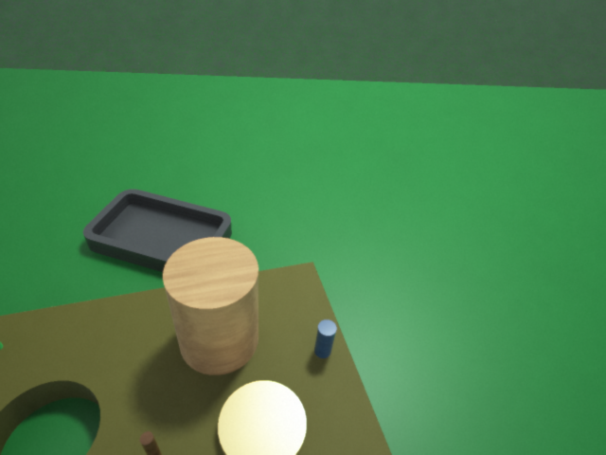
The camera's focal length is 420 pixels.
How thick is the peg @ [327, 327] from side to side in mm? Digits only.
10

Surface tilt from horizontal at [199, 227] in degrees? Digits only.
0

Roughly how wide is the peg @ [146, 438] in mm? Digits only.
5

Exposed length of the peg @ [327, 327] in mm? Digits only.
23

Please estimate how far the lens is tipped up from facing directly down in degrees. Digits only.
47

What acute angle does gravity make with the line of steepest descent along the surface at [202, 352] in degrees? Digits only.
0

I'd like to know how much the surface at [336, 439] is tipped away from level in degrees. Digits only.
0

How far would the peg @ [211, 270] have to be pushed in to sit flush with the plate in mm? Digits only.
58

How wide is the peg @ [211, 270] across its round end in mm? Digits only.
43

